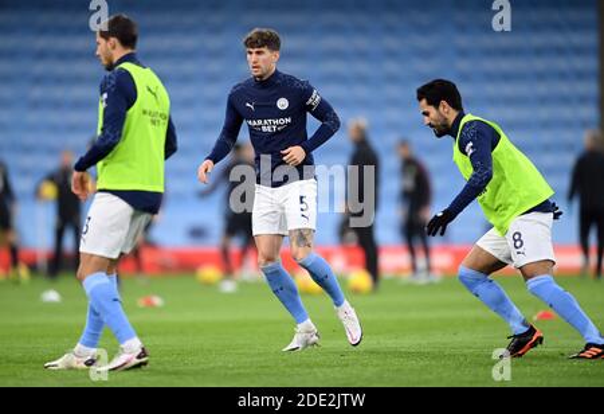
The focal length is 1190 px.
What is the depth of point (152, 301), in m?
16.328
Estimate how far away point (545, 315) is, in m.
13.055
